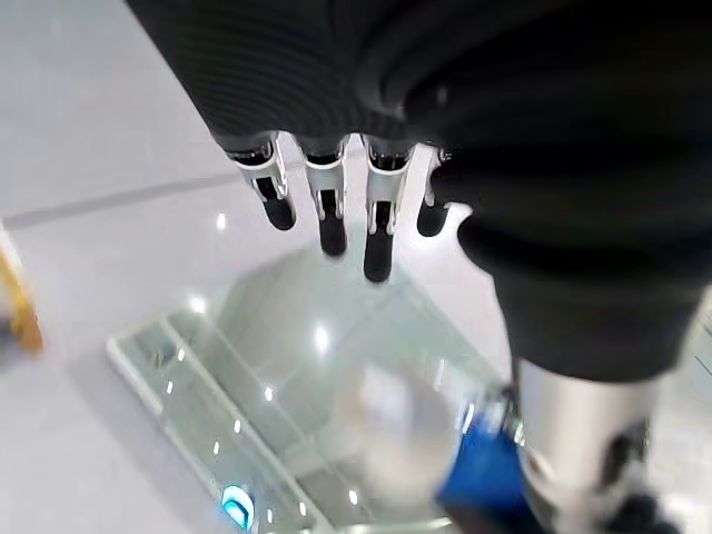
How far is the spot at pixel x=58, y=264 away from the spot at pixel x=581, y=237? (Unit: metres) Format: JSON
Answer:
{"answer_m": 0.612}
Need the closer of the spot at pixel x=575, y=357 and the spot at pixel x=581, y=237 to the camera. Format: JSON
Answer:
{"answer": "spot at pixel x=581, y=237"}
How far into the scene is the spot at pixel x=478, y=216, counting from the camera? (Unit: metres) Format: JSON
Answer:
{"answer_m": 0.092}
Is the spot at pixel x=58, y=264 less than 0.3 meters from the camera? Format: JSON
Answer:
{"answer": false}
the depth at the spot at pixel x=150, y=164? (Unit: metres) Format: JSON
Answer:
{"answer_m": 0.604}
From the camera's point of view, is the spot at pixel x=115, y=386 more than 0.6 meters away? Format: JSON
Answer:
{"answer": false}
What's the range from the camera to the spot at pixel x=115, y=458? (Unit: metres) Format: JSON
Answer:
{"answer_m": 0.404}
